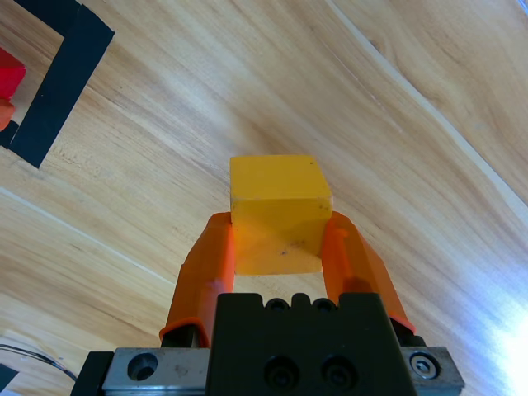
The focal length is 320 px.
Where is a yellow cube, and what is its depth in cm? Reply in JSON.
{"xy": [281, 194], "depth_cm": 12.8}
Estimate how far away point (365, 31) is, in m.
0.181
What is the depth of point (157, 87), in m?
0.190
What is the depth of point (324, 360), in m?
0.067
